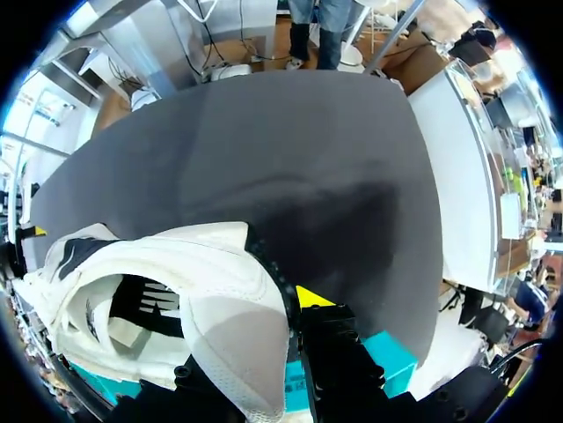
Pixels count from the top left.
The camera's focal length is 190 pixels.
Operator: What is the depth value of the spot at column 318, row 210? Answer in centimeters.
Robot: 33.3 centimeters
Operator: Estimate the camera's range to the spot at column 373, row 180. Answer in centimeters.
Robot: 34.5 centimeters
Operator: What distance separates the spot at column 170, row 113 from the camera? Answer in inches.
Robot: 12.3 inches
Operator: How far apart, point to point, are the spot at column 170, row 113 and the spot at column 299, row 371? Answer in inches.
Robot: 24.2 inches
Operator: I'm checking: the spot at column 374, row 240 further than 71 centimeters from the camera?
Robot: no
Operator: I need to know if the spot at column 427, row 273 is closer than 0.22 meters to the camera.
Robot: no
